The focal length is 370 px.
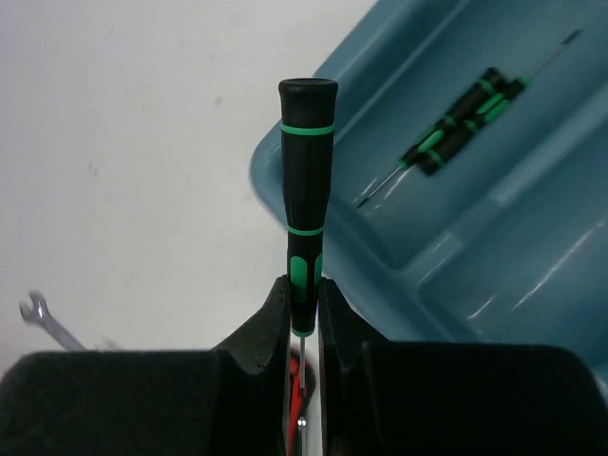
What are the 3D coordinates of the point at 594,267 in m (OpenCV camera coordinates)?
(0.194, 0.025, 0.251)

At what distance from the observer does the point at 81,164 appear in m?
0.455

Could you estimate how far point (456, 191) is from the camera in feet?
0.946

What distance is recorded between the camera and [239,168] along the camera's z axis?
0.374 metres

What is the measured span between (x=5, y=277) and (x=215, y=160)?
0.360m

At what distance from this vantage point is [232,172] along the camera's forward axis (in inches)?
14.83

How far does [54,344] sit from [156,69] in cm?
35.5

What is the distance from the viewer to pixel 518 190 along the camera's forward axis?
0.720 feet

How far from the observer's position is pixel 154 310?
40.5cm

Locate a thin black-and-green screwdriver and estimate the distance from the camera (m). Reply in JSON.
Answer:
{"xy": [306, 191], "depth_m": 0.118}

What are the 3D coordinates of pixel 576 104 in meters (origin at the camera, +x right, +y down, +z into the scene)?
(0.185, -0.087, 0.256)

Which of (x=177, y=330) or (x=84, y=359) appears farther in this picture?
(x=177, y=330)

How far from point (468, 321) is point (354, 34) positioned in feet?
0.724

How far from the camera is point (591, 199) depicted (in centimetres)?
25.6

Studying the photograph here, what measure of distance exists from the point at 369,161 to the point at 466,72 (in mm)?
101

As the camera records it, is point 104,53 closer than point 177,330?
No

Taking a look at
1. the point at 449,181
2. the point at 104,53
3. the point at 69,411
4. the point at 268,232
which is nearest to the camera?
the point at 69,411

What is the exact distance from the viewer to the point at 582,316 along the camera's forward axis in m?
0.249
